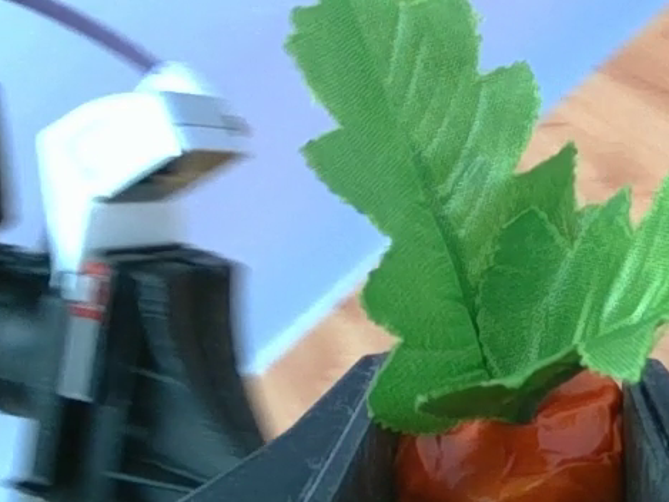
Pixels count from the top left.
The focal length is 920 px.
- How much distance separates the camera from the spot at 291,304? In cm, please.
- 81.5 cm from the camera.
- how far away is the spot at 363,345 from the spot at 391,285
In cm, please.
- Straight line: 62.6 cm.
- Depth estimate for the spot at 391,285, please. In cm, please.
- Approximately 11.2 cm.
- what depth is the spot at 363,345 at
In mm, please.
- Its depth is about 734 mm.
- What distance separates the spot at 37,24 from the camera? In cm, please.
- About 64.5 cm from the camera.
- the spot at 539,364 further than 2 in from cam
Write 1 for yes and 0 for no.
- 1
